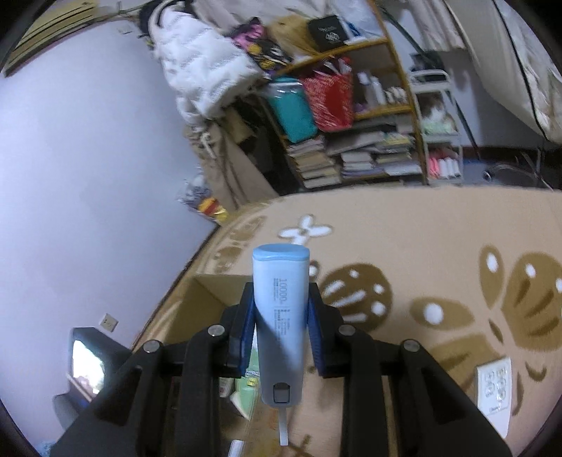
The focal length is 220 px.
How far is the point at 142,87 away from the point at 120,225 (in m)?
0.867

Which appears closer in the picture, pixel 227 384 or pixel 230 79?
pixel 227 384

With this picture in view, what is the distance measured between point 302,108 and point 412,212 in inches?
29.28

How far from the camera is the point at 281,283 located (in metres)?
0.098

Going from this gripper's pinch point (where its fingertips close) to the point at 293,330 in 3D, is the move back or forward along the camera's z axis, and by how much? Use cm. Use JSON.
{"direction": "back", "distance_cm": 3.0}

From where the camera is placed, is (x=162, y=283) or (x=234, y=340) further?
(x=162, y=283)

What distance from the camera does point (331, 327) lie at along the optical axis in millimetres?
82

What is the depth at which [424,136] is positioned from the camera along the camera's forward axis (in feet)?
2.347

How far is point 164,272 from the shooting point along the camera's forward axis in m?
1.161

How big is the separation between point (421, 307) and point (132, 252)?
126.5cm

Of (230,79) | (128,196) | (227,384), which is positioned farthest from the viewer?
(128,196)

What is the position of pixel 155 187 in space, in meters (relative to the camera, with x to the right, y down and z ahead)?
(-0.722, -0.268, 1.095)

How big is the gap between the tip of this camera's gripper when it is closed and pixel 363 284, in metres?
0.200

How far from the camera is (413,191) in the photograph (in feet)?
1.207

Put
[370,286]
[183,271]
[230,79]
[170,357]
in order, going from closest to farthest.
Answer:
[170,357]
[370,286]
[230,79]
[183,271]

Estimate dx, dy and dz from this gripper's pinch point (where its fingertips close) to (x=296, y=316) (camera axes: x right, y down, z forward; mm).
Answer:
(7, 3, -30)

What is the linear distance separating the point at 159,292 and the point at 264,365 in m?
1.284

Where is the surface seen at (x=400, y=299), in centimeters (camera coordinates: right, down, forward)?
(16.0, 8.6, 24.5)

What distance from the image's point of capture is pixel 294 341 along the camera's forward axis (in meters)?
0.099

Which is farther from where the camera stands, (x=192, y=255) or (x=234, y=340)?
(x=192, y=255)

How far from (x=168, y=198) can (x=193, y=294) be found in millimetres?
1080

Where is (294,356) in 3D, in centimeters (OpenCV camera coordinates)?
(0.8, 6.3, 9.9)

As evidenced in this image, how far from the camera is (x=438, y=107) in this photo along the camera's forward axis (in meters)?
0.644

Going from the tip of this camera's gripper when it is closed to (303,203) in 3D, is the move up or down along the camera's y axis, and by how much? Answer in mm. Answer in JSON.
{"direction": "up", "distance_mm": 107}

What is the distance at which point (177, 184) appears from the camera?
1198 millimetres

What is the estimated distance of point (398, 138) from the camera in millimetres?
849

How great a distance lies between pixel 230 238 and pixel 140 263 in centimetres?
82.3
